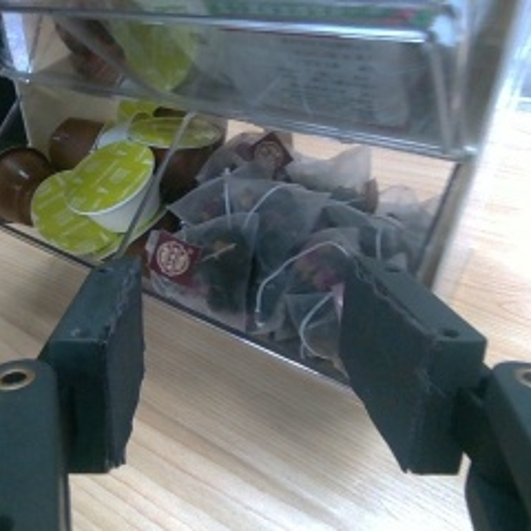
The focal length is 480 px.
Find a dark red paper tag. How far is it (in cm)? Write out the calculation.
Location: (175, 255)
Endpoints: (154, 252), (194, 265)
Span in the image = √((194 - 154)² + (265 - 252)²) = 42 px
Actual span ≈ 1.9 cm
Depth = focal length · actual span / span in the image = 480 · 1.9 / 42 = 21.7 cm
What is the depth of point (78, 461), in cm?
7.7
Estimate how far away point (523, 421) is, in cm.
5.7
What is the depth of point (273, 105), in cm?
19.1
